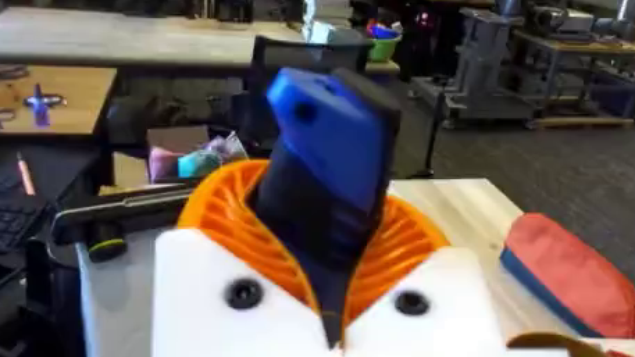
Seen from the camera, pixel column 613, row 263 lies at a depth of 256.7 cm.
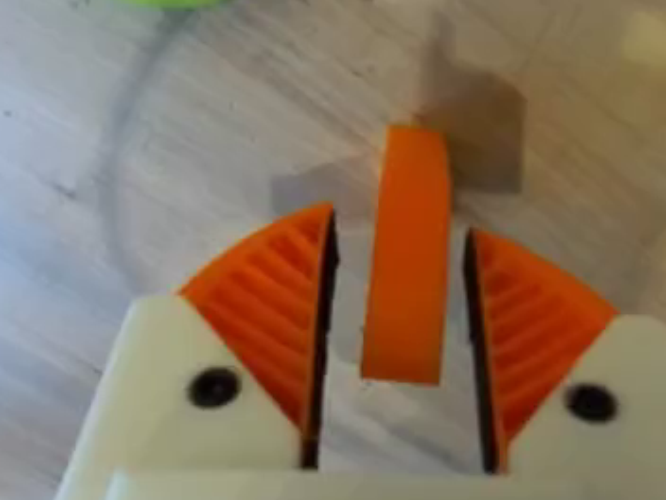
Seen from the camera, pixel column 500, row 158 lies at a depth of 23.1 cm.
